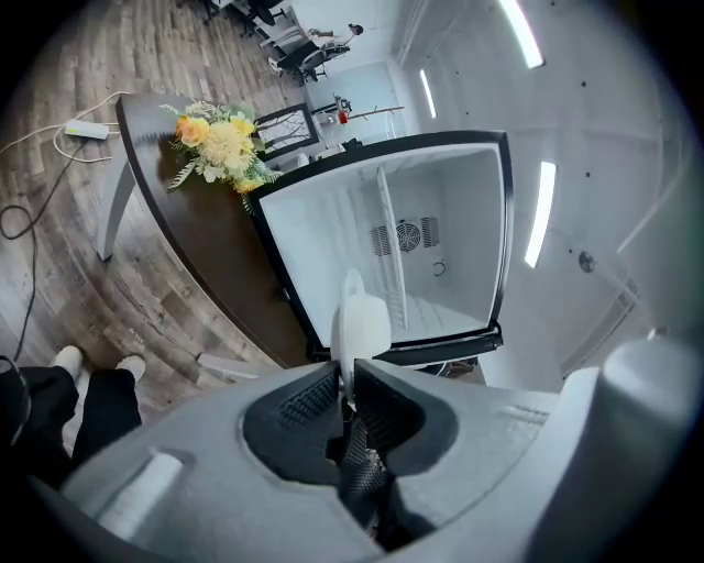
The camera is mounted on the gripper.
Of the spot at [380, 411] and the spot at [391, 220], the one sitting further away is the spot at [391, 220].
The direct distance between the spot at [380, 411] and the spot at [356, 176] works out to 332 mm.
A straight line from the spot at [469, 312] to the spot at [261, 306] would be 466 mm long.
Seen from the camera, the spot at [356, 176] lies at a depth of 277 mm.
